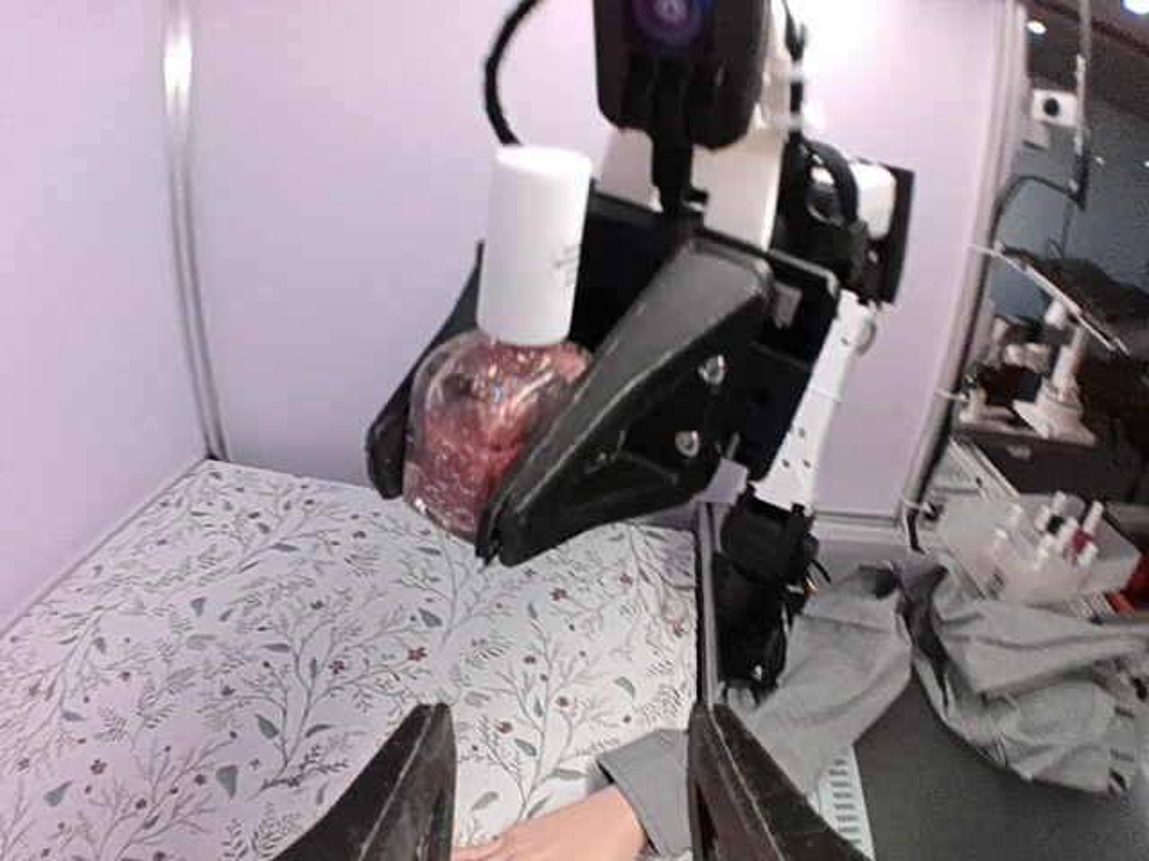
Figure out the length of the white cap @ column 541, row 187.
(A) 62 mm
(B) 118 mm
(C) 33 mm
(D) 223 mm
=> C
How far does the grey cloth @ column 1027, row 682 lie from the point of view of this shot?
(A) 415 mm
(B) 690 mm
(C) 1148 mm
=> A
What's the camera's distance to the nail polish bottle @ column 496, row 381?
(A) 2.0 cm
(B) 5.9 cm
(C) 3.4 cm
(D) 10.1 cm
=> D
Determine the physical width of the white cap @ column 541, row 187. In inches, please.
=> 0.6 in.
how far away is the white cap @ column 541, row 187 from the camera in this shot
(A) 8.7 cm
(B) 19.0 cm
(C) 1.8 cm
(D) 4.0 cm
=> A
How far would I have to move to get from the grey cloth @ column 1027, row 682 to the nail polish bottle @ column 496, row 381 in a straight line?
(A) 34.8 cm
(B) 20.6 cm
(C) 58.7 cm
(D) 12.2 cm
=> C
